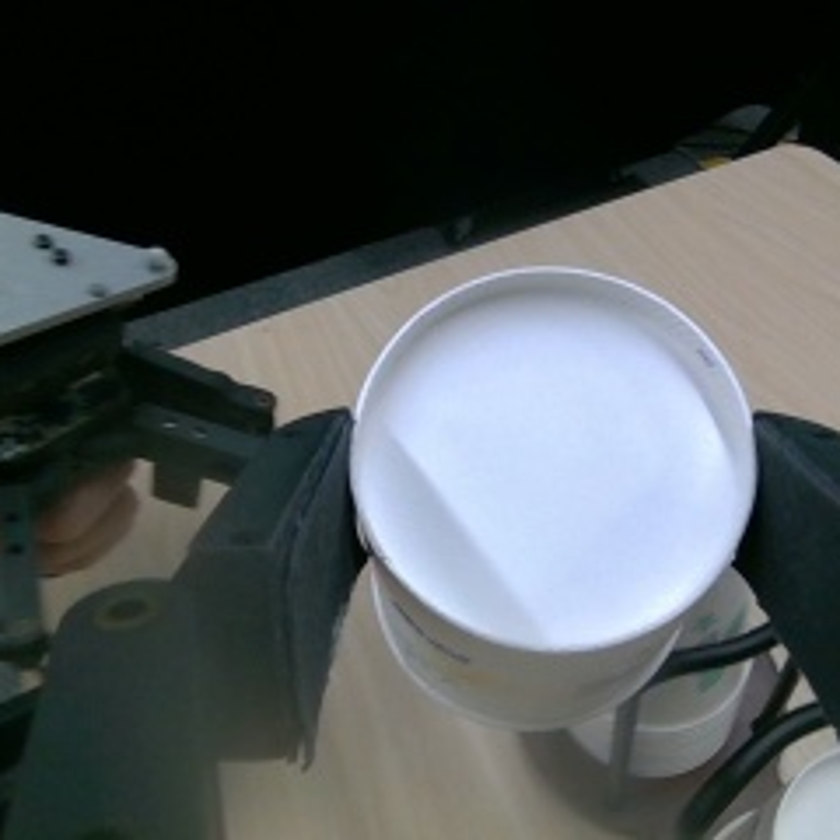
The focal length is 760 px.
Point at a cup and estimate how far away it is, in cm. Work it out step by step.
Position in the image: (551, 449)
Edge pixels: (358, 528), (752, 462)
Apparent size = sqrt((752 - 358)^2 + (528 - 462)^2) = 399 px
Actual size ≈ 4.6 cm
Depth = focal length * actual size / apparent size = 760 * 4.6 / 399 = 8.8 cm
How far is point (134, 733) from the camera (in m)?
0.052
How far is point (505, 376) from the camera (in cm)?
9.4
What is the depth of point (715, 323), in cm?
46.6
